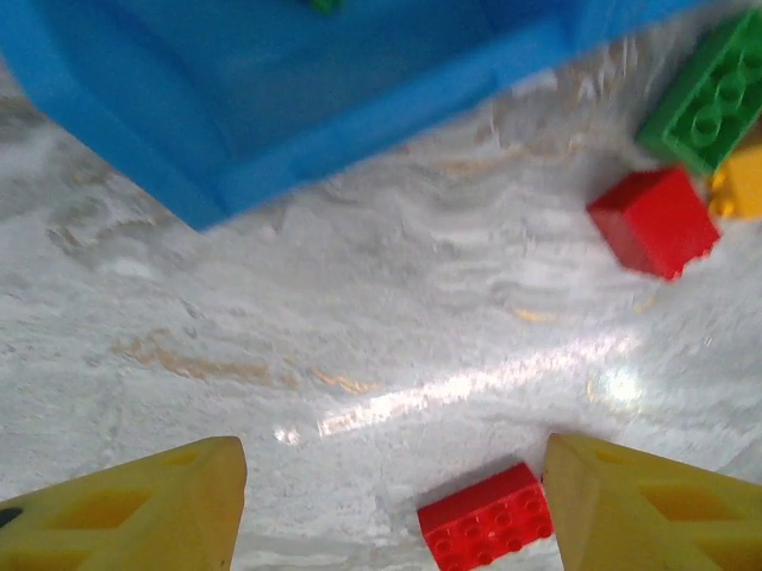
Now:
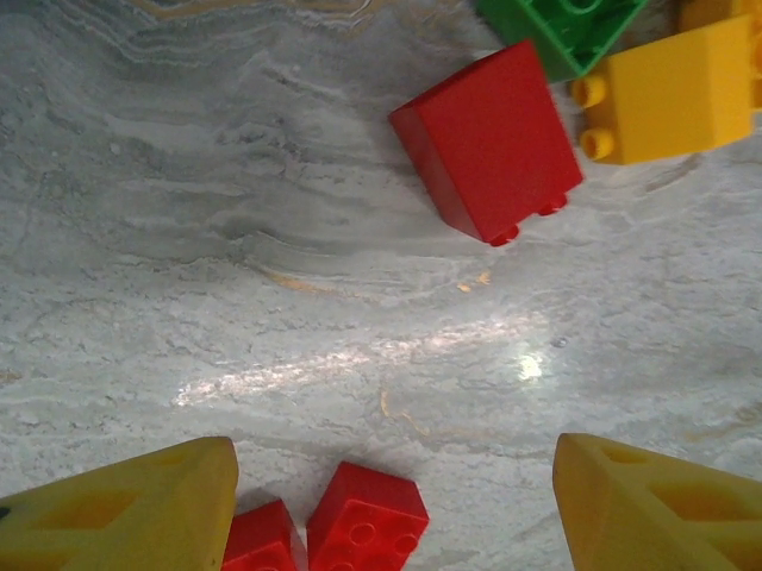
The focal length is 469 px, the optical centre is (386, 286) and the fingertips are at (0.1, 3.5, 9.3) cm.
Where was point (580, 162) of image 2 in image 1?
[717, 226]
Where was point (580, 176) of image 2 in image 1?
[718, 235]
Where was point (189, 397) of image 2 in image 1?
[470, 394]
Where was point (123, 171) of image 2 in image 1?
[438, 261]
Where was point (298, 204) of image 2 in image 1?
[534, 268]
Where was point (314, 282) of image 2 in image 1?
[544, 314]
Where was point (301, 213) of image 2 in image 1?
[536, 273]
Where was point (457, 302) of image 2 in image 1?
[633, 319]
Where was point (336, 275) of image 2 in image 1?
[557, 308]
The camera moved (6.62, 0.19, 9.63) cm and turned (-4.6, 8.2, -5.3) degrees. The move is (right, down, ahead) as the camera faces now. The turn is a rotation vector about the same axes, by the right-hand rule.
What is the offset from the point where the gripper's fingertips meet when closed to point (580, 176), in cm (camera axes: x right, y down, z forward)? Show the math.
Match in image 1: (718, 235)
Lens distortion: too large to triangulate
Estimated depth: about 12.1 cm
Right of the camera = (x - centre x) * depth / focal length = (580 - 386) * 12.1 / 469 = 5.0 cm
Down from the camera = (y - centre y) * depth / focal length = (176 - 286) * 12.1 / 469 = -2.8 cm
Offset = (right, down, depth) - fingertips = (5.0, -2.8, 12.1) - (0.1, 3.5, 9.3) = (4.9, -6.3, 2.8) cm
Between the fingers? no
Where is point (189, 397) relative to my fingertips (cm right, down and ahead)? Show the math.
Match in image 1: (470, 394)
Lens distortion: small
With the camera's turn undone = (470, 394) rotated by (4.6, -8.2, 5.3) degrees = (393, 358)
Shift in x = 393 - 189 = 204 px
Pixels from centre = 393 - 386 = 7 px
Depth = (focal length * move right - pixels from centre * move ahead) / shift = (469 * 6.62 - 7 * 9.63) / 204 = (3104.78 - 67.41) / 204 = 3037.37 / 204 = 14.9 cm
Right of the camera = (x - centre x) * depth / focal length = (189 - 386) * 14.9 / 469 = -6.3 cm
Down from the camera = (y - centre y) * depth / focal length = (397 - 286) * 14.9 / 469 = 3.5 cm
Offset = (right, down, depth) - fingertips = (-6.3, 3.5, 14.9) - (0.1, 3.5, 9.3) = (-6.4, 0.0, 5.6) cm
Between the fingers? no
